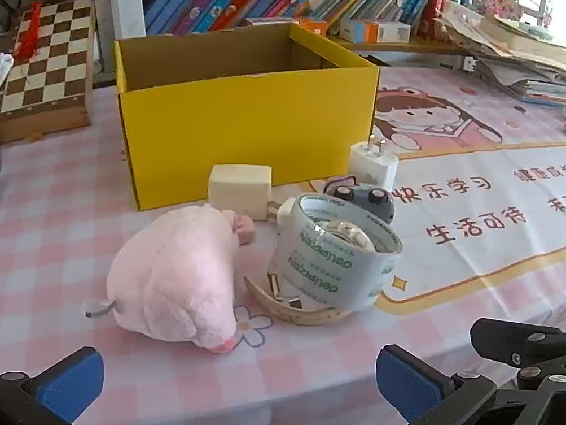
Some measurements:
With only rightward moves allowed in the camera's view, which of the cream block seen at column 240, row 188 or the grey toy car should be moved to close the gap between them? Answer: the cream block
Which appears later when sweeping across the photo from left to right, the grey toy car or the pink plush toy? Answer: the grey toy car
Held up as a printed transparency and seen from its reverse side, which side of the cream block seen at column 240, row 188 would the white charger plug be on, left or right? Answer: left
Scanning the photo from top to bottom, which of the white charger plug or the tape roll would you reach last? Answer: the tape roll
